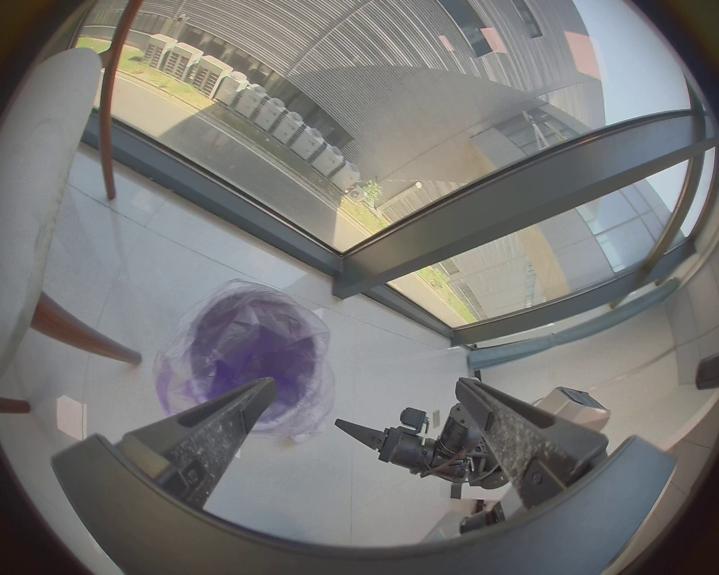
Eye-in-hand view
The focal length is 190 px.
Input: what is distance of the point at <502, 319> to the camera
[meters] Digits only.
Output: 1.324
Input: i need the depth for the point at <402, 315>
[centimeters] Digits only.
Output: 108.7
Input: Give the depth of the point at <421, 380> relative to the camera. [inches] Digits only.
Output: 41.4
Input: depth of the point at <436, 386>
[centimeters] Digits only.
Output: 117.8
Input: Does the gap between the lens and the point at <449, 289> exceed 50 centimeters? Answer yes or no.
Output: yes
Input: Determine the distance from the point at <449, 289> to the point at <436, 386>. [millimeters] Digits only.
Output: 680
